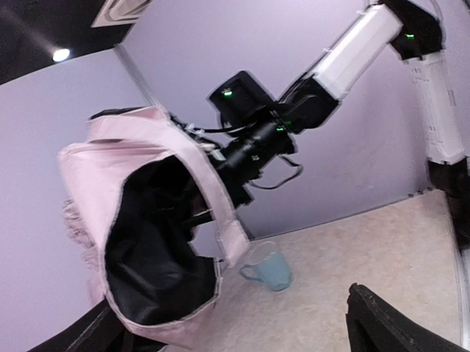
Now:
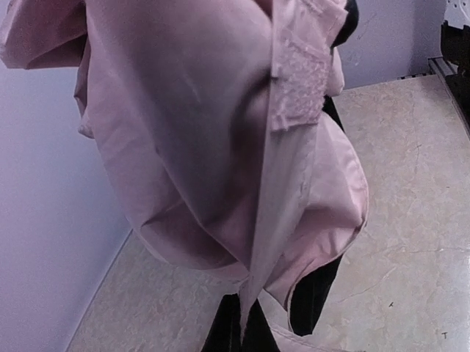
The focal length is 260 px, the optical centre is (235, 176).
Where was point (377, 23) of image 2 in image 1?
[385, 149]
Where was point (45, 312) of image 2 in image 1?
out of view
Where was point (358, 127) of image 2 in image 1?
[365, 253]
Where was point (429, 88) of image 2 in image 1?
[430, 205]
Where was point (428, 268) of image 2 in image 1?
out of view
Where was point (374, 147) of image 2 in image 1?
[374, 270]
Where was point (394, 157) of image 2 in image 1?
[388, 279]
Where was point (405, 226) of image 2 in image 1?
hidden
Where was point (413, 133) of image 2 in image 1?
[407, 255]
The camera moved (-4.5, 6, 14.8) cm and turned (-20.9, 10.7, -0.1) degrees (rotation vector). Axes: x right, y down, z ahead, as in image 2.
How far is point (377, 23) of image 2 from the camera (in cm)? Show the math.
Same point in image 1: (385, 149)
Lens distortion: too large to triangulate
Depth ≈ 48.4 cm
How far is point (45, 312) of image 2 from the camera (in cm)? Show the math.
Same point in image 1: out of view, so can't triangulate
Depth ≈ 41.0 cm
